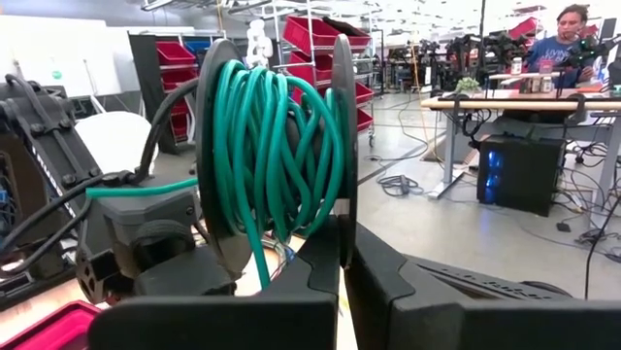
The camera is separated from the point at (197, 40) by 4.588 metres.
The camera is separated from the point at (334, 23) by 3.249 metres.
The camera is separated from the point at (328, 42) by 3.027 metres.
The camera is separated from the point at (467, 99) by 2.119 metres.
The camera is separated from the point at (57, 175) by 0.293 metres.
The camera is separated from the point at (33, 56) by 3.506 metres.
